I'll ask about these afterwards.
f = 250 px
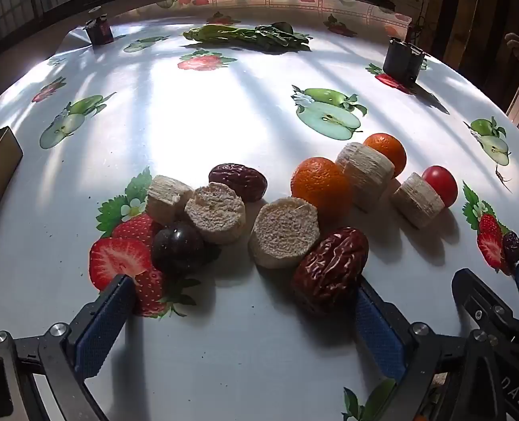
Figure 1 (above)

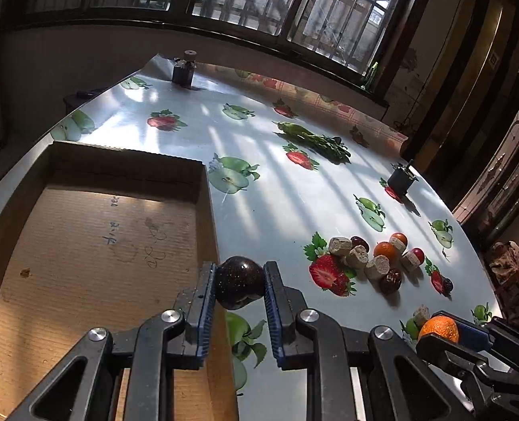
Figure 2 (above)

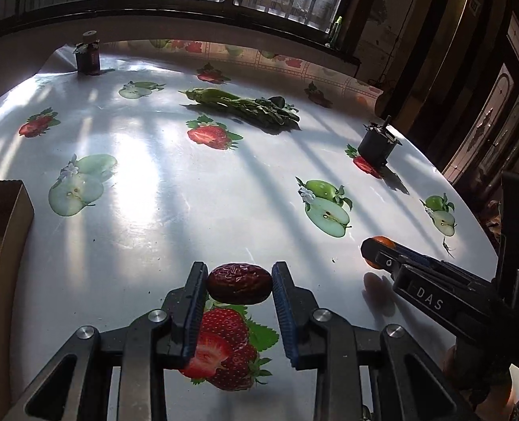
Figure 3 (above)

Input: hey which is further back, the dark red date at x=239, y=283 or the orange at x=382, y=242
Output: the orange
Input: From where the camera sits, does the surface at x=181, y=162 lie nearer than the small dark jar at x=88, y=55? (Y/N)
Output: Y
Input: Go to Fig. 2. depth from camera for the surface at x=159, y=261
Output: ~21.3 cm
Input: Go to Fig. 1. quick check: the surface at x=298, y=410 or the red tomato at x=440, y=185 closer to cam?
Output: the surface at x=298, y=410
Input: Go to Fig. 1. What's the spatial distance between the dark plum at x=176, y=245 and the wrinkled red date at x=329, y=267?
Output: ~6.5 cm
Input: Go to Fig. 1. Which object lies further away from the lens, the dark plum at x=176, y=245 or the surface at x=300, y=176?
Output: the surface at x=300, y=176
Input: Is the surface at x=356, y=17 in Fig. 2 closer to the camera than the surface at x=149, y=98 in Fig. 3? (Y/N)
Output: N
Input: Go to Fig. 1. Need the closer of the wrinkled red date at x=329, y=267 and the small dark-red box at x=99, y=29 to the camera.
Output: the wrinkled red date
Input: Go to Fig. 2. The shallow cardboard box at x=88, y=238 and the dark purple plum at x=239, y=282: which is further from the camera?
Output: the shallow cardboard box
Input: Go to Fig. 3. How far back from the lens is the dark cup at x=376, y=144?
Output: ~38.7 cm
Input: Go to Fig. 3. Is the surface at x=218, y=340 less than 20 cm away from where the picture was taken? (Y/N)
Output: Y
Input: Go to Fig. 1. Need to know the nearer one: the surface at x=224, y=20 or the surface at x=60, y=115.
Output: the surface at x=60, y=115
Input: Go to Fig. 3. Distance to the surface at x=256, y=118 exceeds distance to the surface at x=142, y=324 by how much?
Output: ~30.7 cm
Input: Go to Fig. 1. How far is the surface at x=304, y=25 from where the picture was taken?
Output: ~42.9 cm
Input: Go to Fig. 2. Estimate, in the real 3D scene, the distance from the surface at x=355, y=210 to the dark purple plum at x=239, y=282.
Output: ~35.4 cm
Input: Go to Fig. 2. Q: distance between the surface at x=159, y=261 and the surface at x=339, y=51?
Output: ~154.3 cm
